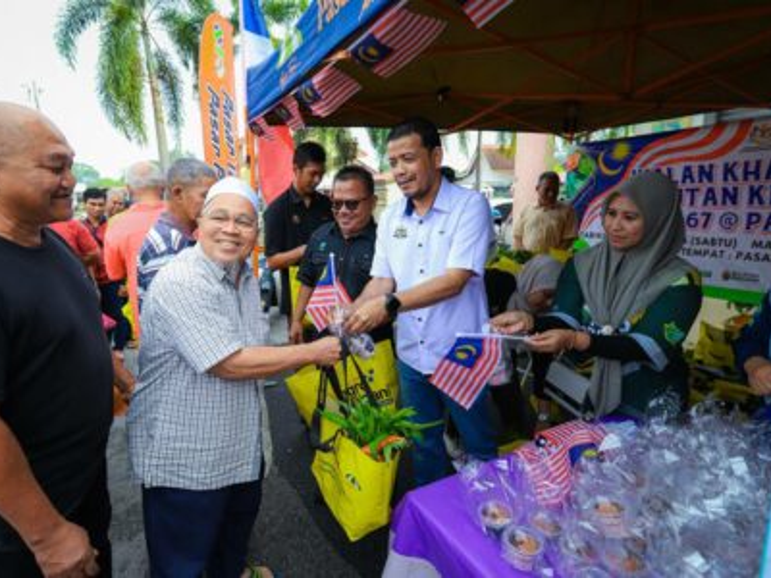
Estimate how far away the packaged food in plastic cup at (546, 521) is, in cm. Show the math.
Opposite edges: (528, 522), (559, 522)
True span: about 8.8 cm
Span in the image = 559 - 528 = 31 px
Focal length: about 440 px
Distance = focal length * true span / span in the image = 440 * 8.8 / 31 = 124.9 cm
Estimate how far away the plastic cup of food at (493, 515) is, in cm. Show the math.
Opposite edges: (495, 499), (495, 536)
True span: about 11.1 cm
Span in the image = 536 - 499 = 37 px
Distance = focal length * true span / span in the image = 440 * 11.1 / 37 = 132.0 cm
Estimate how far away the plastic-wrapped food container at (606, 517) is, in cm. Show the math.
Opposite edges: (609, 497), (609, 537)
True span: about 10.9 cm
Span in the image = 537 - 497 = 40 px
Distance = focal length * true span / span in the image = 440 * 10.9 / 40 = 119.9 cm
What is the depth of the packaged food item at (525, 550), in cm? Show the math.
Opposite edges: (522, 525), (522, 571)
True span: about 12.4 cm
Span in the image = 571 - 525 = 46 px
Distance = focal length * true span / span in the image = 440 * 12.4 / 46 = 118.6 cm
